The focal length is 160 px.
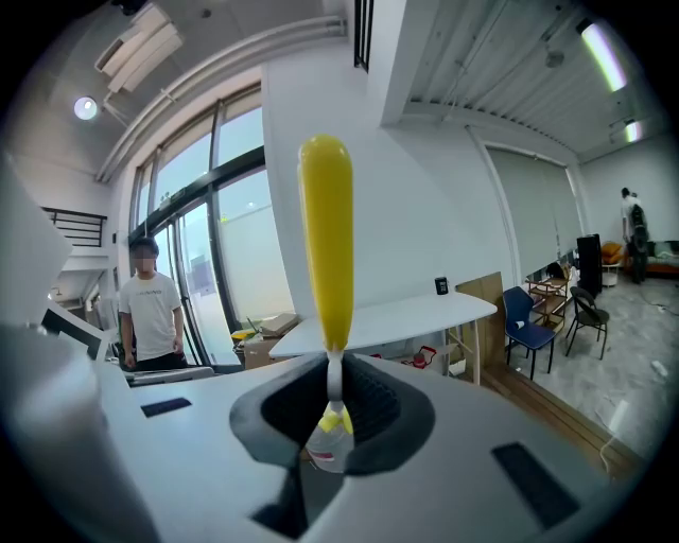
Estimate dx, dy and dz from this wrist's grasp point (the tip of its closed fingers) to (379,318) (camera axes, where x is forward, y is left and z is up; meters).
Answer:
(0.795, -0.244, -0.208)

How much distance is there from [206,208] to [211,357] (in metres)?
2.042

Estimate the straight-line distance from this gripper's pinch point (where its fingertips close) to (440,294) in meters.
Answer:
1.132

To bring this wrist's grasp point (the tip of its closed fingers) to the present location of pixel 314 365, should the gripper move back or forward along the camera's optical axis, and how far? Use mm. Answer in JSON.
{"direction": "back", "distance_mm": 19}

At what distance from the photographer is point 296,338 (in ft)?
2.904

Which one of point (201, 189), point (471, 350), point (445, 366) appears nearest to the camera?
point (471, 350)

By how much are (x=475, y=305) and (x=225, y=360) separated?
2658mm

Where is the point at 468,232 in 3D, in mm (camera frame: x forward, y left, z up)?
(1196, -1174, 374)

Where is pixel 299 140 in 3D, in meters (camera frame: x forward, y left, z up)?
(1.239, 0.368, 1.266)

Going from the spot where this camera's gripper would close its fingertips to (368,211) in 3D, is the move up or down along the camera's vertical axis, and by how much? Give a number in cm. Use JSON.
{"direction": "up", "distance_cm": 56.0}

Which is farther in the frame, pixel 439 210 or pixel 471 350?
pixel 439 210

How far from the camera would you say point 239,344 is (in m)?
1.323

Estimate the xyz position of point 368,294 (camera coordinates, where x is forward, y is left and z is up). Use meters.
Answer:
(1.254, -0.239, -0.162)

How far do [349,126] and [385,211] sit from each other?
0.937m

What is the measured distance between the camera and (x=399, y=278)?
123.3 centimetres

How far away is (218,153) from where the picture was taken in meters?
1.584

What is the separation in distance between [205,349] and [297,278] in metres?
1.902

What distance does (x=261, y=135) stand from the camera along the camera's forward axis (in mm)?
1519

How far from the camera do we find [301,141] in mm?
1239

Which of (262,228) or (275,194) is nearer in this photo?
(275,194)

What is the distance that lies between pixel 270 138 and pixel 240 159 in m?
0.567

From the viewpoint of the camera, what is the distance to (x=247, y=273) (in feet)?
5.478

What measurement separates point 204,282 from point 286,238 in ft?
4.566

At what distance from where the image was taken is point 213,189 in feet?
5.258

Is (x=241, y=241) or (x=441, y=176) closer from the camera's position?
(x=441, y=176)

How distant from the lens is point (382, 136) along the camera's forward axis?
3.941 feet

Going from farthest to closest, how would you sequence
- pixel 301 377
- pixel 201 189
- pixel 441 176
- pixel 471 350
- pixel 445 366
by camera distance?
pixel 201 189 → pixel 441 176 → pixel 445 366 → pixel 471 350 → pixel 301 377
